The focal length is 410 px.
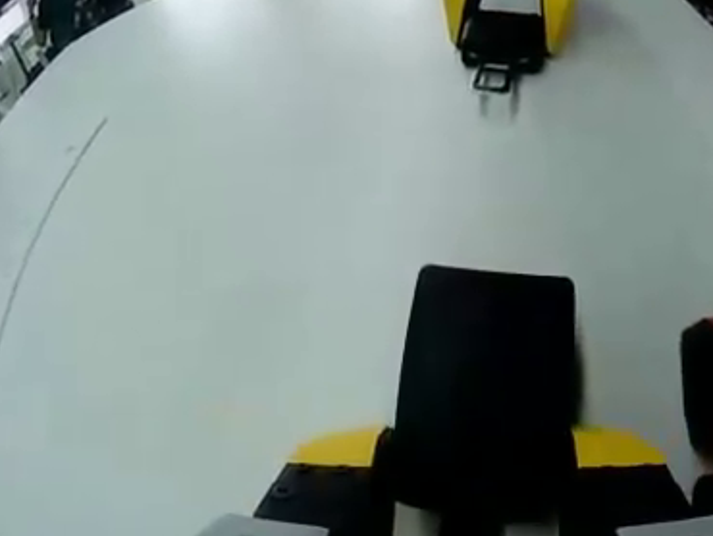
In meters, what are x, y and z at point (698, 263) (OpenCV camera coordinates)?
(0.143, 0.002, 0.129)

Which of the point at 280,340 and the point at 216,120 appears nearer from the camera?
the point at 280,340

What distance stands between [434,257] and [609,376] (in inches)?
3.28

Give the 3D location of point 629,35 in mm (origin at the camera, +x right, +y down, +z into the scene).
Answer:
(193, -174, 215)

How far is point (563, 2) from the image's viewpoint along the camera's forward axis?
0.610ft

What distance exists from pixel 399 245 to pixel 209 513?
138 millimetres

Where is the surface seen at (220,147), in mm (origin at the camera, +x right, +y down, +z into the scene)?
(-87, -70, 234)

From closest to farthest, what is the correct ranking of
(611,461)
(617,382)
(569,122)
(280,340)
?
1. (611,461)
2. (617,382)
3. (280,340)
4. (569,122)

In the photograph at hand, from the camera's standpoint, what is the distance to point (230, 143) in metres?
0.234

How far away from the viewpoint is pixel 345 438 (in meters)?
0.102

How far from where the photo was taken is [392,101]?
22.0 centimetres

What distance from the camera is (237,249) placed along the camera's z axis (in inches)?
7.47

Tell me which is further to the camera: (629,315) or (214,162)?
(214,162)

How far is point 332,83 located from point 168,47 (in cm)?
26.0

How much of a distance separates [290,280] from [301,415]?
5.7 cm

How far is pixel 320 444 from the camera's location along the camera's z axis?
3.92 inches

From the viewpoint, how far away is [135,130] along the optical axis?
0.280 meters

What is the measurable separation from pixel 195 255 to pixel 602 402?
189 mm

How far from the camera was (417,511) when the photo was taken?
4.64 inches

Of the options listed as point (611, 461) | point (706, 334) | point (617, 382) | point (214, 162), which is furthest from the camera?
point (214, 162)

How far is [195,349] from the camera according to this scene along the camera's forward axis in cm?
16.9

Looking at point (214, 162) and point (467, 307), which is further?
point (214, 162)

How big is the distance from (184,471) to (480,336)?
0.432 feet
